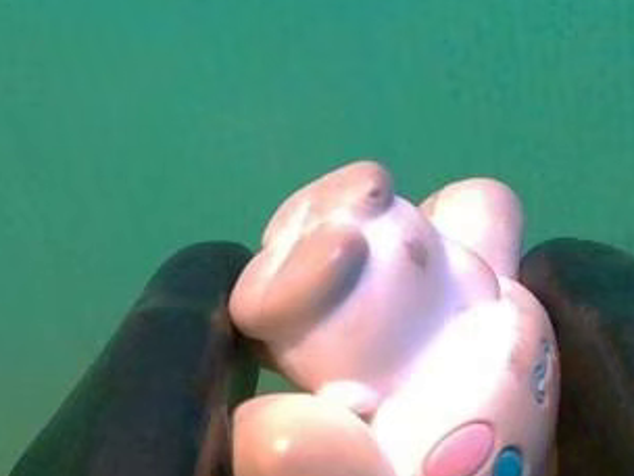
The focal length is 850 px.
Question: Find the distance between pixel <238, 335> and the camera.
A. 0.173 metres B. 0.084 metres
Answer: B.

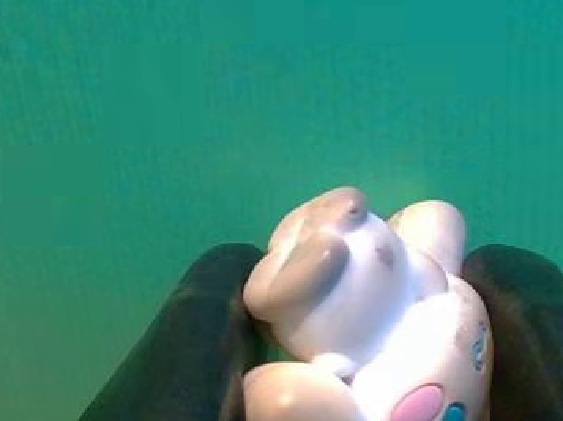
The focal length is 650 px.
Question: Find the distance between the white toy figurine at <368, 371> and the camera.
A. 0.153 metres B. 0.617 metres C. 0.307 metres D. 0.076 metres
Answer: D.

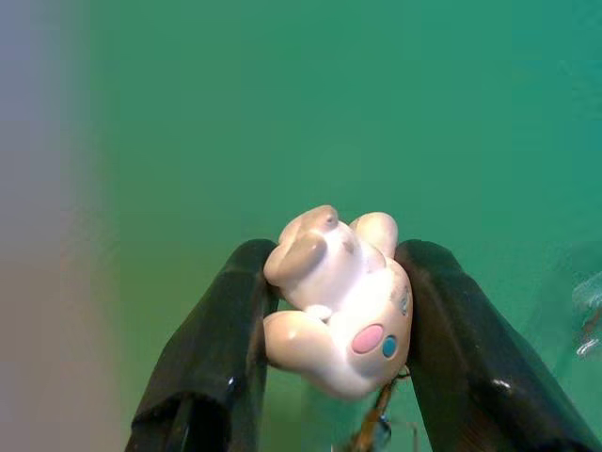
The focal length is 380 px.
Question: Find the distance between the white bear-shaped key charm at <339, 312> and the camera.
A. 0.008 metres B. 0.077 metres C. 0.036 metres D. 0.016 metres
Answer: B.

